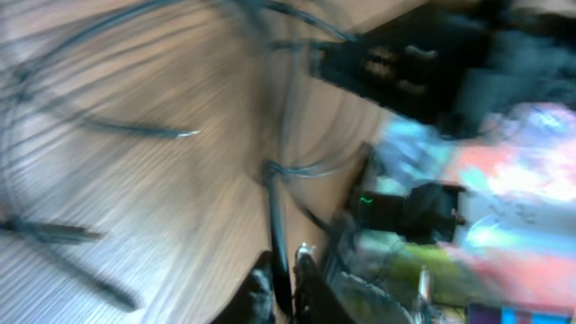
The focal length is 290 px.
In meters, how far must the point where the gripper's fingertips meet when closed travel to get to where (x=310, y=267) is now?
0.02

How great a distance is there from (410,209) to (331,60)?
29.2 centimetres

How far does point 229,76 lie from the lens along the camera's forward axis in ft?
0.87

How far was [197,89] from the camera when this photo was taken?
23.5 centimetres

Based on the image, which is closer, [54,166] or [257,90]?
[54,166]

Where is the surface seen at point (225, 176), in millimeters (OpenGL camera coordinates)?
(-57, -13, -262)

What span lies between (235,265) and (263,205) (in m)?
0.07

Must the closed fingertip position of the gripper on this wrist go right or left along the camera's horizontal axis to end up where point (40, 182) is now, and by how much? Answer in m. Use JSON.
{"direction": "left", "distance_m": 0.128}

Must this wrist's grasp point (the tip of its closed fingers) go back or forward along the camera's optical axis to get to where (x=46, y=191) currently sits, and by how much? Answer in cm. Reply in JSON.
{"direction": "forward", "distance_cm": 5.7}

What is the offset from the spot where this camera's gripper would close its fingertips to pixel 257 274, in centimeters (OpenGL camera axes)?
(-0.7, 0.5, 2.1)

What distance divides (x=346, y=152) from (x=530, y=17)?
349mm

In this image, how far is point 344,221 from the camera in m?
0.45

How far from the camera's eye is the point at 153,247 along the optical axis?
8.01 inches

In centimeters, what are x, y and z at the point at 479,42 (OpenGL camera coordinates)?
(10.2, 6.4, -15.5)

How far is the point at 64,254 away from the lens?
0.16m

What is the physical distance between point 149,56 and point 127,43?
0.052 ft

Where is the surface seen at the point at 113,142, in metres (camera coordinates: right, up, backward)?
(-0.109, 0.012, -0.181)

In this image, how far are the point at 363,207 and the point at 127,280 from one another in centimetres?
34.4

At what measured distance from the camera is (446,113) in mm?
173

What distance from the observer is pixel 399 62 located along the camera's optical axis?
178 mm

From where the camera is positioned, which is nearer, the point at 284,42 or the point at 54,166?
the point at 54,166

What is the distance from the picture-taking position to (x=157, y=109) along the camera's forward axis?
206 mm

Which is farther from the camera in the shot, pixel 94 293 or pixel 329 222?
pixel 329 222

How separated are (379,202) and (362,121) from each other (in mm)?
188

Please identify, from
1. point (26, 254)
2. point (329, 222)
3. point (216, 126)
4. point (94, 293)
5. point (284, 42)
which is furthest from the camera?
point (329, 222)

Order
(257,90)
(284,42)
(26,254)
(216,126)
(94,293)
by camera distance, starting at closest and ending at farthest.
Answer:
(26,254) → (94,293) → (216,126) → (257,90) → (284,42)

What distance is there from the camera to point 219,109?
0.26 meters
